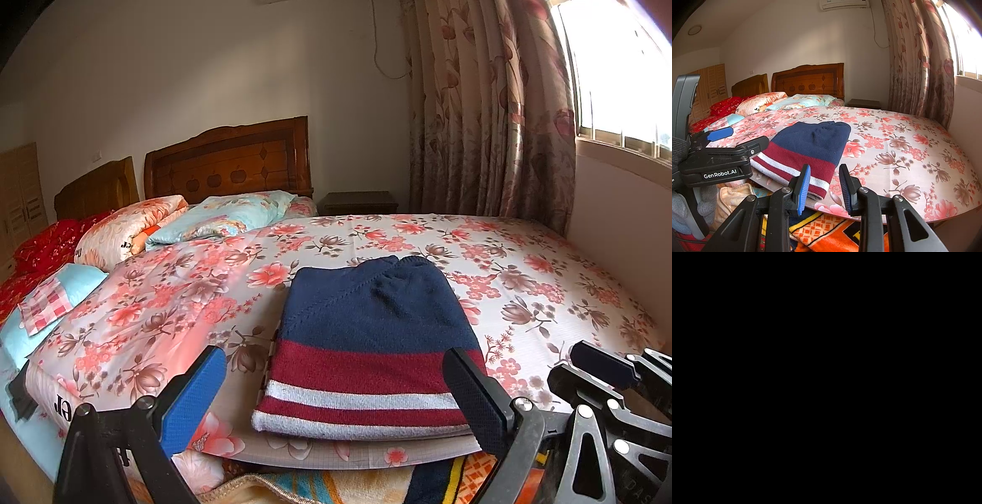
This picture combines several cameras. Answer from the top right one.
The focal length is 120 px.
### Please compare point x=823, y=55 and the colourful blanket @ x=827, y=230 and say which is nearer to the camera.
colourful blanket @ x=827, y=230

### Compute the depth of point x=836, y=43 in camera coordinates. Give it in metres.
1.563

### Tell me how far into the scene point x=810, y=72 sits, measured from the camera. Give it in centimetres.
186.2

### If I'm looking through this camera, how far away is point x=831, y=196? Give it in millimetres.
199

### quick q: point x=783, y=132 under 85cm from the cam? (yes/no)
yes

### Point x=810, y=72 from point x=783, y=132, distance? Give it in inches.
73.8

